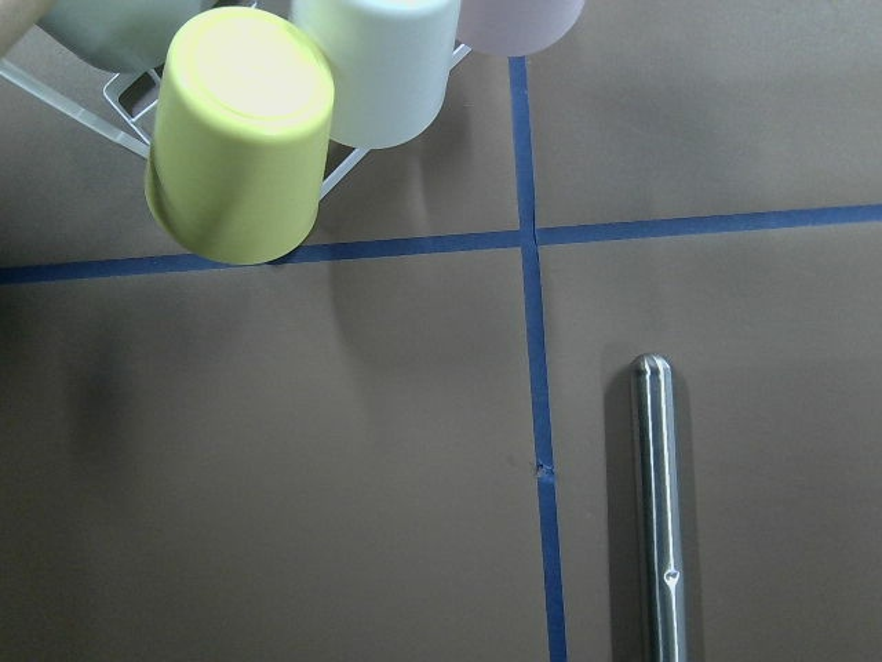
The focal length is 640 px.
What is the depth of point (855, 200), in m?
0.361
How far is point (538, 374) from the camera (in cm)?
36.6
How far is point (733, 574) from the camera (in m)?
0.361
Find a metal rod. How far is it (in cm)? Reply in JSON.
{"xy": [651, 378], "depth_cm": 34.8}
